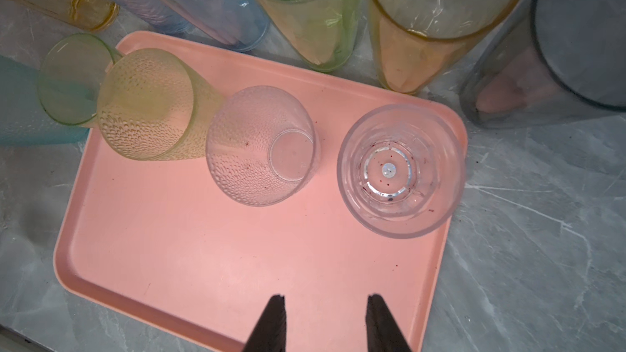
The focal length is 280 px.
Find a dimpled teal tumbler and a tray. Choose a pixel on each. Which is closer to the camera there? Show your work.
Dimpled teal tumbler: at (5, 90), depth ≈ 23.1 cm
Tray: at (180, 257), depth ≈ 29.2 cm
Comparison: 23.1 < 29.2
Closer to the camera: dimpled teal tumbler
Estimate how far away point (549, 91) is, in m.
0.145
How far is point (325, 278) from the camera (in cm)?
27.5
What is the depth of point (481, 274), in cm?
26.2
